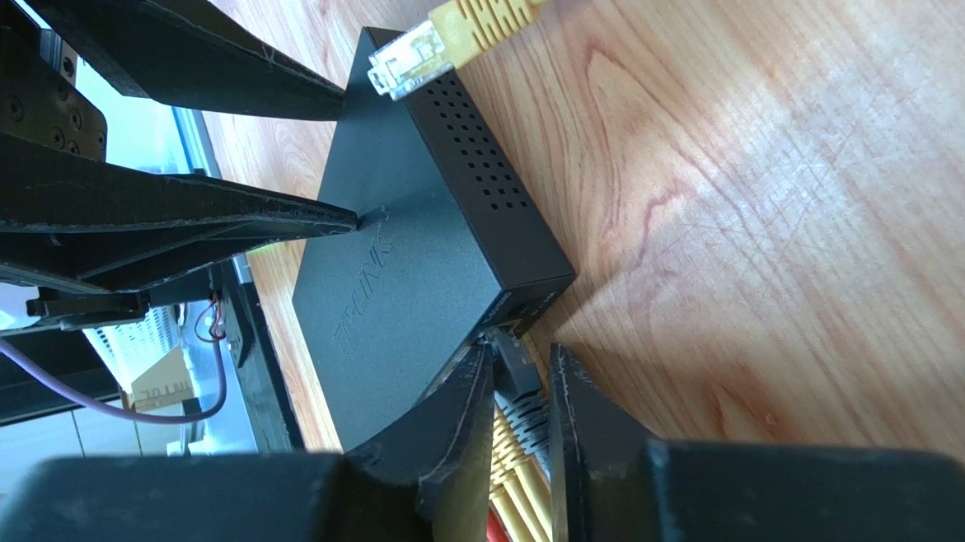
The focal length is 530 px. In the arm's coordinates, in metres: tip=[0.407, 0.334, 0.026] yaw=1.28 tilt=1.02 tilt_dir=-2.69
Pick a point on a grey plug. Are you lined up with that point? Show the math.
Grey plug: at (518, 376)
Spot straight below the gripper: (518, 356)
Offset right in the image: about 0.004 m
Offset up in the image: about -0.005 m
Image right, in the arm's axes = (cos(yaw), sin(yaw)) = (cos(1.28), sin(1.28)) = (0.287, 0.958)
Image up, in the arm's axes = (-sin(yaw), cos(yaw)) = (-0.958, 0.287)
Move = offset right * image right + offset up * image up = 0.004 * (0.287, 0.958) + (-0.005) * (-0.958, 0.287) = (0.006, 0.002) m
Target = tip + move = (0.407, 0.334) + (0.006, 0.002) = (0.413, 0.336) m
Distance to move = sqrt(0.006^2 + 0.002^2) = 0.006 m
Lined up (within 0.02 m)? 0.006 < 0.02, so yes
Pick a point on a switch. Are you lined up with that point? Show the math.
Switch: at (409, 272)
Spot straight below the gripper: (518, 356)
Offset right in the image: about -0.036 m
Offset up in the image: about 0.020 m
Image right, in the arm's axes = (cos(yaw), sin(yaw)) = (cos(1.28), sin(1.28)) = (0.287, 0.958)
Image up, in the arm's axes = (-sin(yaw), cos(yaw)) = (-0.958, 0.287)
Move = offset right * image right + offset up * image up = -0.036 * (0.287, 0.958) + 0.020 * (-0.958, 0.287) = (-0.029, -0.029) m
Target = tip + move = (0.407, 0.334) + (-0.029, -0.029) = (0.378, 0.305) m
Distance to move = sqrt((-0.029)^2 + (-0.029)^2) = 0.041 m
Lined up (within 0.02 m)? 0.041 >= 0.02, so no
